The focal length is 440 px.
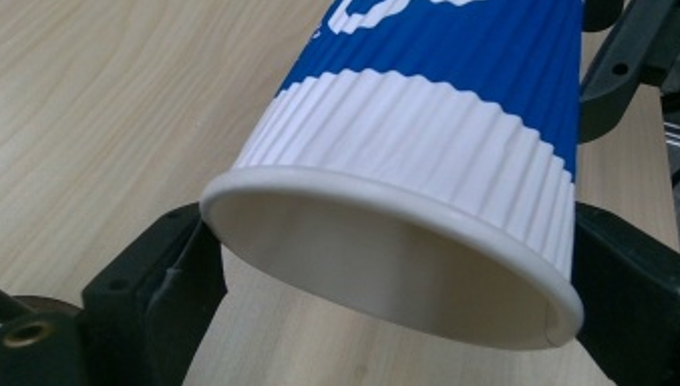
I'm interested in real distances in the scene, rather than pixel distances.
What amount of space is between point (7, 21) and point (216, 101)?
6.24 inches

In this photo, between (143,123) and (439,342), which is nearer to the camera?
(439,342)

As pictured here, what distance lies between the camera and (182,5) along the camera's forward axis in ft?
1.033

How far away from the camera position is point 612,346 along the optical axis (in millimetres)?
77

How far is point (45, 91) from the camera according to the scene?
25.8 centimetres

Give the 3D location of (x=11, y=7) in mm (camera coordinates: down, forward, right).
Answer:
(-127, 297, -224)

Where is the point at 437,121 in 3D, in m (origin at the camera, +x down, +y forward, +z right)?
(-0.010, 0.064, 0.014)

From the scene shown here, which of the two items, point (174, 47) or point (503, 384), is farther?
point (174, 47)

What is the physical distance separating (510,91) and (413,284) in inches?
2.20

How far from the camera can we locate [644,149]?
11.08 inches

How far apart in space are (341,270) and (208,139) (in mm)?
165

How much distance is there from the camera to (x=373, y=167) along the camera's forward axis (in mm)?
60

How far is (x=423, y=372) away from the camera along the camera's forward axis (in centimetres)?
19.0

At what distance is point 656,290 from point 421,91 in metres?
0.048

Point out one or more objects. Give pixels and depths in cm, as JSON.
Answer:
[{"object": "cup", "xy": [437, 107], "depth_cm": 6.5}]

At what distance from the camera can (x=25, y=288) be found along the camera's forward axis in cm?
19.4

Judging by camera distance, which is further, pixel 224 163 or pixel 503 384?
pixel 224 163

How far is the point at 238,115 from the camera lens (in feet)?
0.861
